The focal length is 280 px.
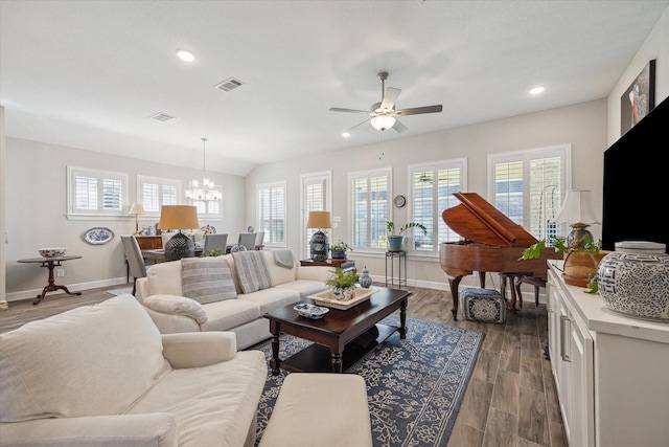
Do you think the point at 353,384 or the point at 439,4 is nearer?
the point at 353,384

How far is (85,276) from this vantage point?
18.0 ft

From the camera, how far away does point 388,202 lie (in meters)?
5.73

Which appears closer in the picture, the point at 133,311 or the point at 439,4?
the point at 133,311

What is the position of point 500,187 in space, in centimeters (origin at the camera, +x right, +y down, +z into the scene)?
(272, -58, 460)

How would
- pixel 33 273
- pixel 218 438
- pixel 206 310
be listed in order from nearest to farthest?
pixel 218 438 < pixel 206 310 < pixel 33 273

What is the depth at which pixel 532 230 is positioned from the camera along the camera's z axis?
432cm

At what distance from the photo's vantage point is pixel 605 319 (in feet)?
3.40

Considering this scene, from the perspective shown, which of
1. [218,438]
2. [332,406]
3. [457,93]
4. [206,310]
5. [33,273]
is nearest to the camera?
[218,438]

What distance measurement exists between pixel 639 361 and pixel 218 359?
1835 millimetres

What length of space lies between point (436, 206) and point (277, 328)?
12.7ft

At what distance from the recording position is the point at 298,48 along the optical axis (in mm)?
2734

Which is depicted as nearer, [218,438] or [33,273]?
[218,438]

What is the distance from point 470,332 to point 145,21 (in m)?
4.39

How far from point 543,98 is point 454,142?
4.57 feet

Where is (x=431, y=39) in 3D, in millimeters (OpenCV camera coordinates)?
(899, -1710, 2602)

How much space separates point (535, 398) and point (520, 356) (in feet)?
2.23

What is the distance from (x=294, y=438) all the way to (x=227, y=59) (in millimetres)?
3269

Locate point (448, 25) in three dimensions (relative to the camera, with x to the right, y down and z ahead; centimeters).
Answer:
(99, -171, 242)

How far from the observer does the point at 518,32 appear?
2516 millimetres

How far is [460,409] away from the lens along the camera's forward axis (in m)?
1.91

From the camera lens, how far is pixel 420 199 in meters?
5.35

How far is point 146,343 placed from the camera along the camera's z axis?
1.45m
